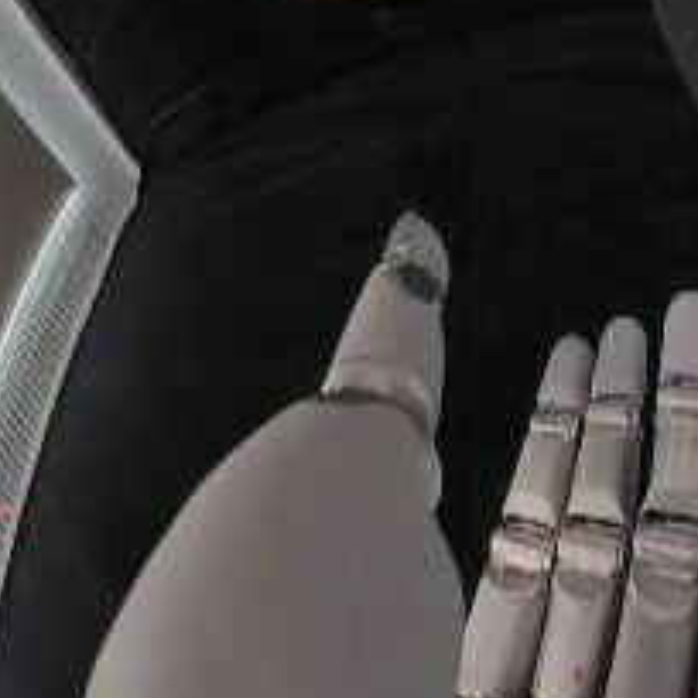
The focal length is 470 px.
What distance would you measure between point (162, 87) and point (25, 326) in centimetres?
72.1

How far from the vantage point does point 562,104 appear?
0.86m

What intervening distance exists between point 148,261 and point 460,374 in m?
1.05

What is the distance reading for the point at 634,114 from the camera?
767 millimetres

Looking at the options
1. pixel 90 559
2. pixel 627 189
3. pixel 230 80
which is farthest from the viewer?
pixel 230 80

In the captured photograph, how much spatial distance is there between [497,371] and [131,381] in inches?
35.63

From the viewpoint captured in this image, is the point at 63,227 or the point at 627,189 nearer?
the point at 627,189

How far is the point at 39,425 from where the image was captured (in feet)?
4.15

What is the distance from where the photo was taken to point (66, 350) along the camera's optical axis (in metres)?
1.37

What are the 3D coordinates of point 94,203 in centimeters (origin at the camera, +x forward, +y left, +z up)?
(148.3, 87.9, 41.8)

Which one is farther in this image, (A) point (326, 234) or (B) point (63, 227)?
(B) point (63, 227)

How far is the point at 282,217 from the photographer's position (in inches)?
43.41

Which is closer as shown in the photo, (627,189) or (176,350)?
(627,189)

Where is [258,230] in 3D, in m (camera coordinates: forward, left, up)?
(1.128, 0.222, 0.232)

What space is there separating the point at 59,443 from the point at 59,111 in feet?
2.83

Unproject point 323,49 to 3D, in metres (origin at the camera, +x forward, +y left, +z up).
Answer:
(1.212, 0.087, 0.663)

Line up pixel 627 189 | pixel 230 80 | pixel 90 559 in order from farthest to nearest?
1. pixel 230 80
2. pixel 90 559
3. pixel 627 189

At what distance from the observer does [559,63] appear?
2.997ft

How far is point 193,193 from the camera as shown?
1395 millimetres

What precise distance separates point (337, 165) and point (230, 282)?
0.33 m

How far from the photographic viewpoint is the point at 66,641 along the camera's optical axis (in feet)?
2.87

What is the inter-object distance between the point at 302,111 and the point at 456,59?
44.6 cm

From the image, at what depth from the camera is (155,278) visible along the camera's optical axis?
4.222 ft
